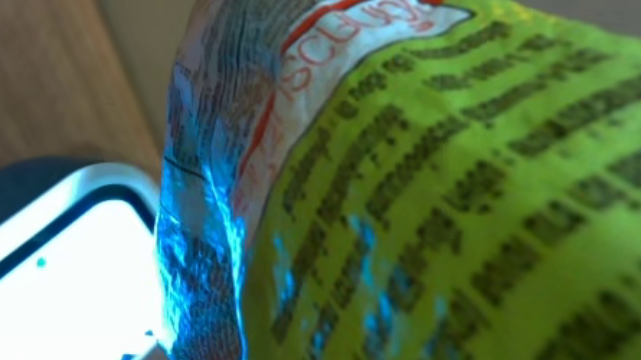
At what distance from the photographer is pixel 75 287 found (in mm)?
172

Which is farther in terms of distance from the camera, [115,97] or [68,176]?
[115,97]

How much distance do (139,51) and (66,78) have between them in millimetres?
45

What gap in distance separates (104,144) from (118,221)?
11.1 cm

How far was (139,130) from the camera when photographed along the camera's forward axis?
29.4 cm

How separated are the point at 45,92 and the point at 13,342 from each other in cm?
13.3

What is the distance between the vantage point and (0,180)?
8.19 inches

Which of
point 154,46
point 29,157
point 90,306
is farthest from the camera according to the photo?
point 154,46

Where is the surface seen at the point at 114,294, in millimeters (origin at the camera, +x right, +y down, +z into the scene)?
(-83, 46, 185)

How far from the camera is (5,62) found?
217 mm

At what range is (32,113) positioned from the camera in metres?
0.23

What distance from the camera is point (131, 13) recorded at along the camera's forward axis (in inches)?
10.17

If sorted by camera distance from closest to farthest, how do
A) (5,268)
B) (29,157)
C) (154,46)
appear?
(5,268)
(29,157)
(154,46)

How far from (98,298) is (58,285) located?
0.71 inches

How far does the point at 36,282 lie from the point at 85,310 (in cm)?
2.4

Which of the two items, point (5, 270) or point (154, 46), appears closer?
point (5, 270)

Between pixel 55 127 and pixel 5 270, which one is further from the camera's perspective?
pixel 55 127

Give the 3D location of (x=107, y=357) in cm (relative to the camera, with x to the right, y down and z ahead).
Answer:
(-8.9, 7.4, 19.0)

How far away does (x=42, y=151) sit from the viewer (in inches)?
9.30

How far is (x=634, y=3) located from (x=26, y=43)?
0.866 ft

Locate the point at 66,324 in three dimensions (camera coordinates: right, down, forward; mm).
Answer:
(-96, 55, 173)

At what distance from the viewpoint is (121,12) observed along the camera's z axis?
0.26 metres

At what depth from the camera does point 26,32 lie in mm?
226
